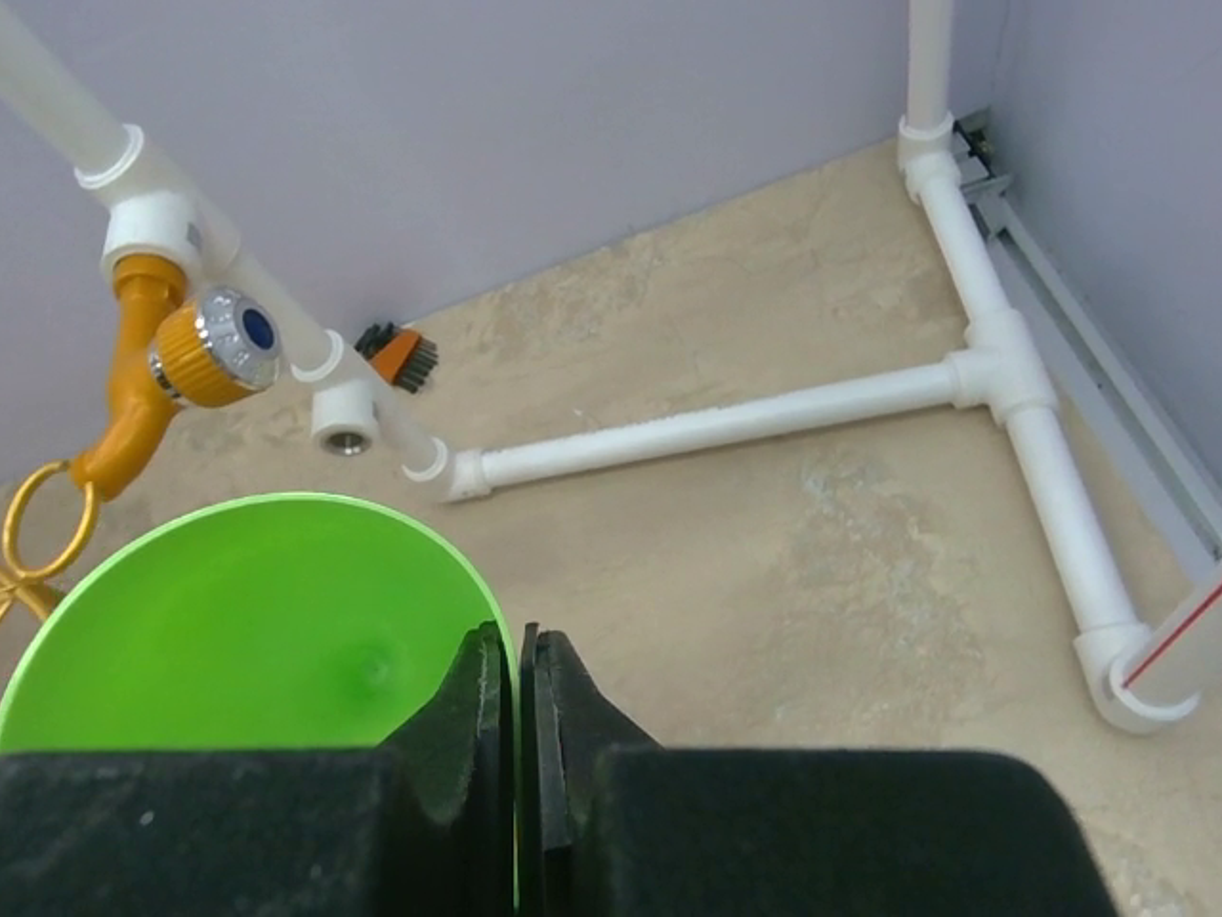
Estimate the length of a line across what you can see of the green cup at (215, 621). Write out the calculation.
Physical size ≈ 6.8 cm
Edge pixels: (44, 625), (498, 617)
Size in pixels = √((498 − 44)² + (625 − 617)²) = 454 px
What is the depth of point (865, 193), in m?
0.60
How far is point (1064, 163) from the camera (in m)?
0.50
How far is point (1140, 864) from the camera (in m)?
0.37
